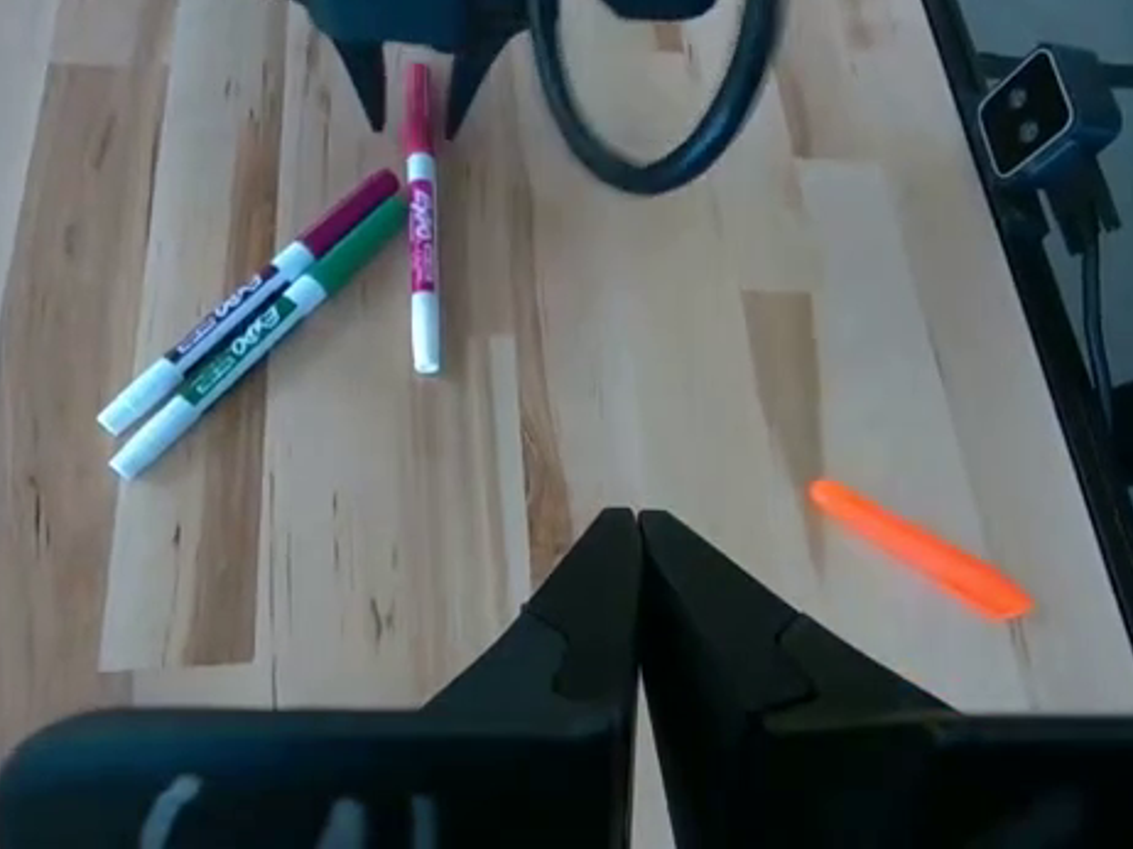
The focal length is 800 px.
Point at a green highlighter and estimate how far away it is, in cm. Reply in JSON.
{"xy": [332, 273], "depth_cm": 28.5}
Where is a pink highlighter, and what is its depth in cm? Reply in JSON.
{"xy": [418, 77], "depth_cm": 32.5}
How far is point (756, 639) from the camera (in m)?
0.069
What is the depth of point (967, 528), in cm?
30.4
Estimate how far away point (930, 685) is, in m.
0.278
